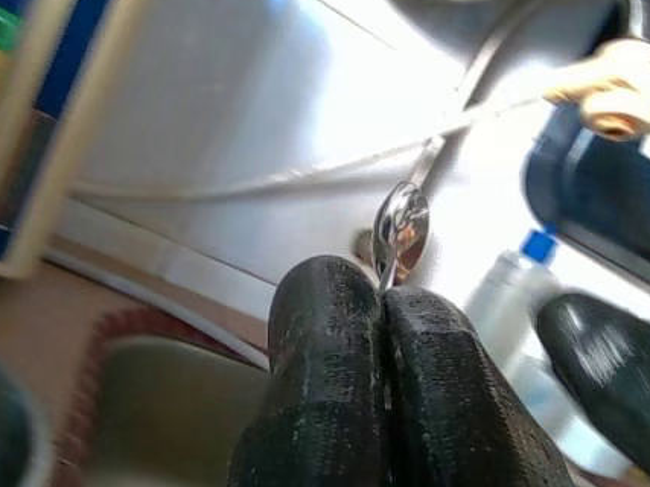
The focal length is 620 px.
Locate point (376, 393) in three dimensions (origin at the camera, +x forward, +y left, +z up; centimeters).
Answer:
(6.6, -0.6, -1.6)

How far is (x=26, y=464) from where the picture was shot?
0.211 meters

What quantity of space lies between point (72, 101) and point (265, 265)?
0.266 m

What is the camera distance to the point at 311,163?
54.9 cm

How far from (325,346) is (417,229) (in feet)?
1.585

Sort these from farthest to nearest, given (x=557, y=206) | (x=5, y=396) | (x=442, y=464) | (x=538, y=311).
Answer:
(x=557, y=206) → (x=5, y=396) → (x=538, y=311) → (x=442, y=464)

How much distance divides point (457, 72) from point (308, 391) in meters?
0.546

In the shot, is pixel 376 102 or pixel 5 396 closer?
pixel 5 396

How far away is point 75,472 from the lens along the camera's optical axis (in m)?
0.270

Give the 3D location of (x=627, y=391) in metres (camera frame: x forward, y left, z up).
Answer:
(0.144, -0.073, -0.036)

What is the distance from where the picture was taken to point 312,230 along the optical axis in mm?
568

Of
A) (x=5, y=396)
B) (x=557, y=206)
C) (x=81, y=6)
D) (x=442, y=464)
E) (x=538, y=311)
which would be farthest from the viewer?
(x=557, y=206)

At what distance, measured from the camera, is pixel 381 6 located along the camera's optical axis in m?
0.534

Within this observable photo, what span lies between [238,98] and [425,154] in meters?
0.175

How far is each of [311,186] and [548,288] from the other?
25.5 centimetres

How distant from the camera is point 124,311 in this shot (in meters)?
0.446

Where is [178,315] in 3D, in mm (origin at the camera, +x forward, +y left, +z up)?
(477, 114, -57)

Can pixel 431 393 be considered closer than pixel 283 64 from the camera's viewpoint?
Yes

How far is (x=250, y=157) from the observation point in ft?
1.750

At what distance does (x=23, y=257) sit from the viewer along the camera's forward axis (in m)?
0.352

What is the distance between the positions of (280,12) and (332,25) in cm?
4.6

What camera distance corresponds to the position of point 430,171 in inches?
22.26

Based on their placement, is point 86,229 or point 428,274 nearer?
point 86,229
